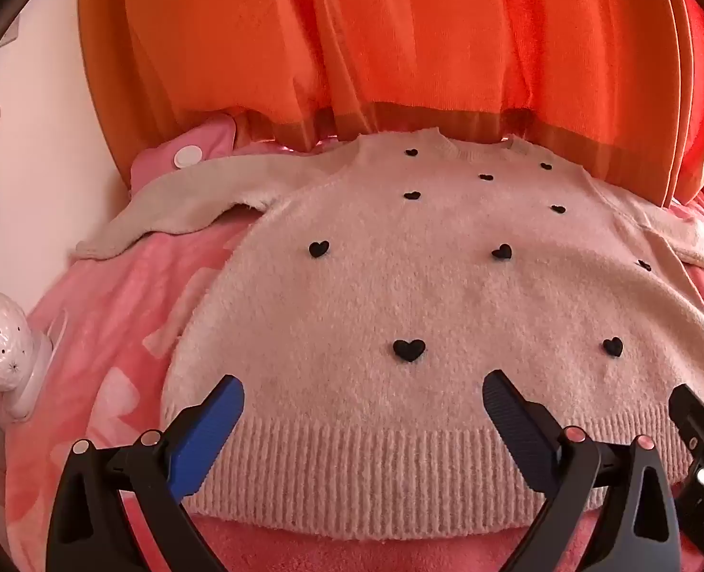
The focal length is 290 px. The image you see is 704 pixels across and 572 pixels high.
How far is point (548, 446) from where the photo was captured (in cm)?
5.3

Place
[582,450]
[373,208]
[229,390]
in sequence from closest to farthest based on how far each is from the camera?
[582,450] < [229,390] < [373,208]

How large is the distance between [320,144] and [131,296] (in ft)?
1.200

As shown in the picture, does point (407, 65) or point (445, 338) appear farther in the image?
point (407, 65)

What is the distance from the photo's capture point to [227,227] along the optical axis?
0.280 meters

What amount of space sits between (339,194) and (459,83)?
0.863ft

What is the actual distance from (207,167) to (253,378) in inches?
12.73

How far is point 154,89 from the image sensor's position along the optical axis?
32.2 cm

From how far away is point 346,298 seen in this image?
18.5cm

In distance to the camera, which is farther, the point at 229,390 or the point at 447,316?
the point at 447,316

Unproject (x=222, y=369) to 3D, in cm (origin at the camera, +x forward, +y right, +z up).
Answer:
(15.2, -7.5, -4.8)

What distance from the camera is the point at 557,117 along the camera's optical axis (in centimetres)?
31.3

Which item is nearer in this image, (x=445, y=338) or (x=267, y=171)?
(x=445, y=338)

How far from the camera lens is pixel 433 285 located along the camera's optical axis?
19.0 cm

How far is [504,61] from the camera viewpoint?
0.283m

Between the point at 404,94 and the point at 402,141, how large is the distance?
3.03 inches

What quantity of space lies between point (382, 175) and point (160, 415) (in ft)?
1.029

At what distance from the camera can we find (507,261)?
0.201 meters

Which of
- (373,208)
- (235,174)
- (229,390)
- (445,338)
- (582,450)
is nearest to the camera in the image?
(582,450)

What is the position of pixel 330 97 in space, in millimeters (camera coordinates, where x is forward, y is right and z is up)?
(393, -36, 298)

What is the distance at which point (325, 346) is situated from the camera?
0.160 m

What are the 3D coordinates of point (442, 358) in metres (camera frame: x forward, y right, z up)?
(0.148, 0.048, -0.038)

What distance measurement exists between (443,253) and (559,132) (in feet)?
1.165
